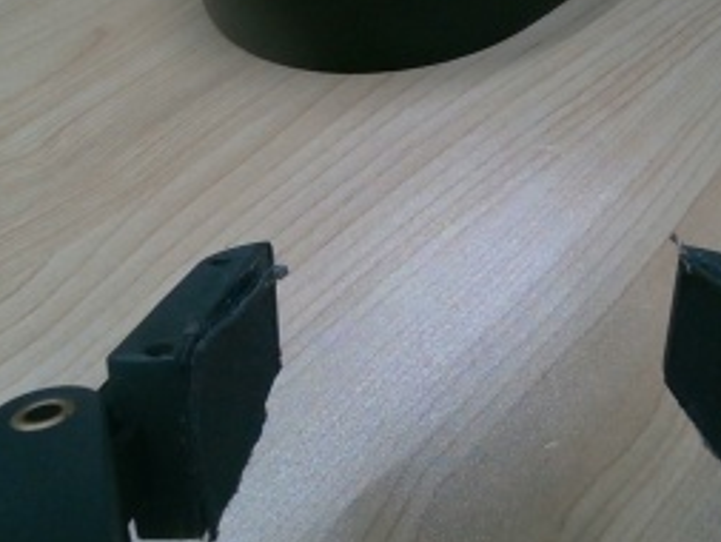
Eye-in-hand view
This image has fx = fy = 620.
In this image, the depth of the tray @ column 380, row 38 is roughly 7.6 in.
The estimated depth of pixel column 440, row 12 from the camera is 7.4 in.
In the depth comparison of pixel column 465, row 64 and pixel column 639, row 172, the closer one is pixel column 639, row 172.
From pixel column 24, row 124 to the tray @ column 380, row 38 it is 4.9 in.
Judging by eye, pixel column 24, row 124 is 8.5 in from the camera.
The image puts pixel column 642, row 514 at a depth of 4.5 in.
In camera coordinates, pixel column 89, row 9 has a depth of 9.9 in.
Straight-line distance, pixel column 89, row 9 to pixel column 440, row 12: 5.9 in.
